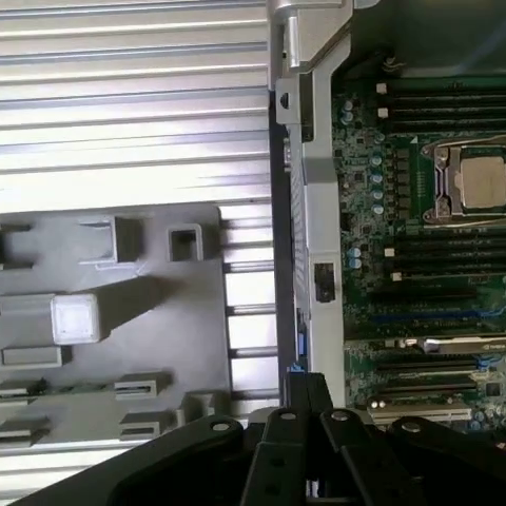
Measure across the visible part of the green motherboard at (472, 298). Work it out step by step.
Actual size ≈ 30.4 cm
Edges: (472, 78), (472, 429)
Size in the image = 429 - 78 = 351 px
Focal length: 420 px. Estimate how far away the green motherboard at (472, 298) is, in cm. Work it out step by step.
Distance = focal length · actual size / size in the image = 420 · 30.4 / 351 = 36.4 cm
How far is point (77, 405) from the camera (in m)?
0.373
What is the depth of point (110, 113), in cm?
37.6
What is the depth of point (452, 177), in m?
0.352
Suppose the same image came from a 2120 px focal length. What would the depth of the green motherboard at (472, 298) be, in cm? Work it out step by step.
Distance = focal length · actual size / size in the image = 2120 · 30.4 / 351 = 183.6 cm
